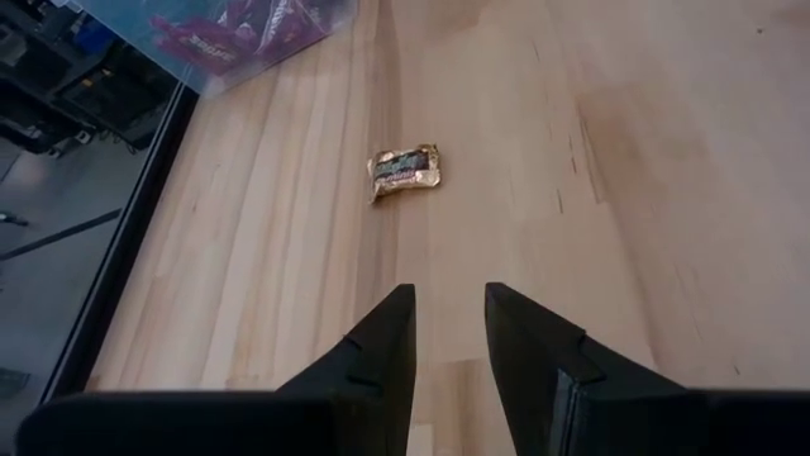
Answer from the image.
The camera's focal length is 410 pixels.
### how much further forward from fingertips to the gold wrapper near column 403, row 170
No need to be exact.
15 cm

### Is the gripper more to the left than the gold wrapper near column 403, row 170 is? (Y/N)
N

